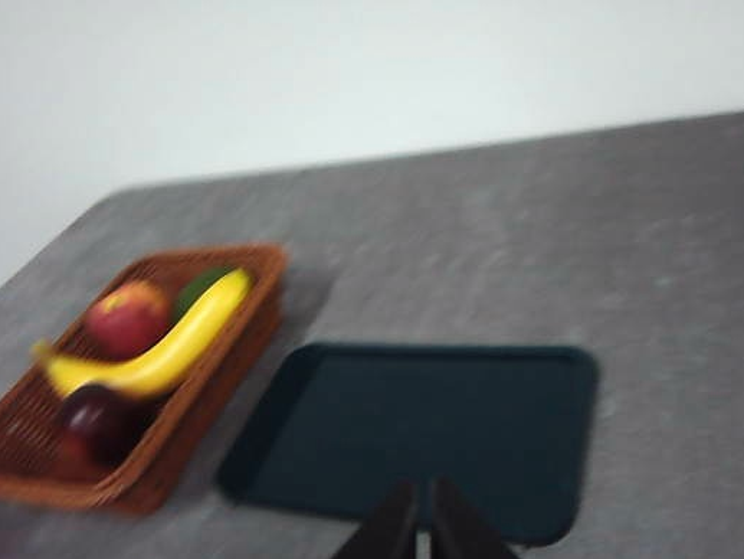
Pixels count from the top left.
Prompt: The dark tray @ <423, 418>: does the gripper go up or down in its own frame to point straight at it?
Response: down

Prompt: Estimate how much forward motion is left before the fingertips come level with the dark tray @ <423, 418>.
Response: 0.321 meters

